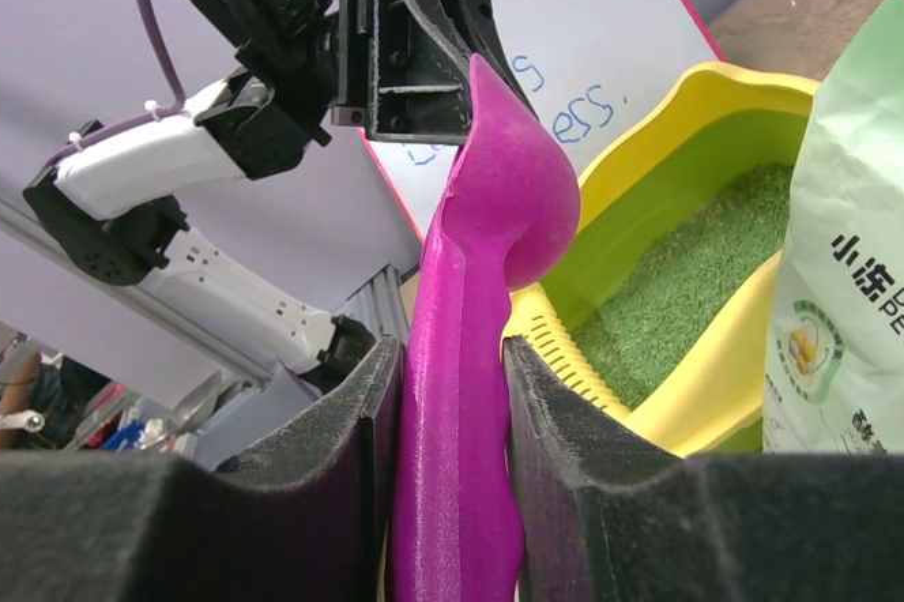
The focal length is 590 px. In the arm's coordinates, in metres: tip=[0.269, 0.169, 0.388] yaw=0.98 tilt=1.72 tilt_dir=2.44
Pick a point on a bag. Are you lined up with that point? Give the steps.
Bag: at (895, 360)
Where the gripper would land if lowered straight down: below the image
Offset right in the image: about 0.097 m
Offset up in the image: about 0.049 m
Image right, in the arm's axes = (cos(yaw), sin(yaw)) = (cos(0.98), sin(0.98)) = (0.557, 0.830)
Image up, in the arm's axes = (-sin(yaw), cos(yaw)) = (-0.830, 0.557)
Move = offset right * image right + offset up * image up = 0.097 * (0.557, 0.830) + 0.049 * (-0.830, 0.557) = (0.013, 0.108) m
New position = tip + move = (0.269, 0.169) + (0.013, 0.108) = (0.282, 0.277) m
Distance to move = sqrt(0.013^2 + 0.108^2) = 0.109 m
Lined up (within 0.02 m)? 0.109 >= 0.02, so no
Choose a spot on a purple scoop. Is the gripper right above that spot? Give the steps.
Purple scoop: at (501, 230)
Where the gripper would land if lowered straight down: below the image
Offset right in the image: about 0.020 m
Offset up in the image: about 0.027 m
Image right, in the arm's axes = (cos(yaw), sin(yaw)) = (cos(0.98), sin(0.98)) = (0.557, 0.830)
Image up, in the arm's axes = (-sin(yaw), cos(yaw)) = (-0.830, 0.557)
Move = offset right * image right + offset up * image up = 0.020 * (0.557, 0.830) + 0.027 * (-0.830, 0.557) = (-0.011, 0.032) m
New position = tip + move = (0.269, 0.169) + (-0.011, 0.032) = (0.258, 0.201) m
Distance to move = sqrt((-0.011)^2 + 0.032^2) = 0.034 m
Lined up (within 0.02 m)? 0.034 >= 0.02, so no
